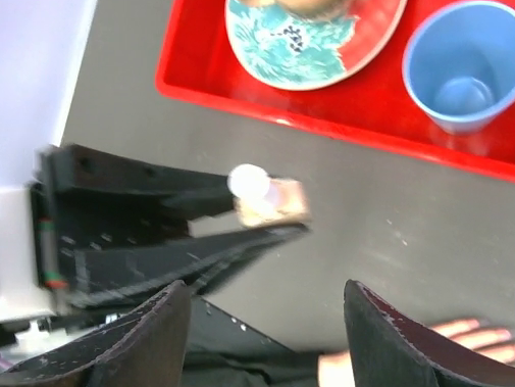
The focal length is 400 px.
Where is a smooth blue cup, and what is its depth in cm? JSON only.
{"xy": [471, 56], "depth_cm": 36.1}
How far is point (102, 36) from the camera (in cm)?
62.0
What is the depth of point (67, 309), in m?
0.173
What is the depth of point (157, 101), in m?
0.577
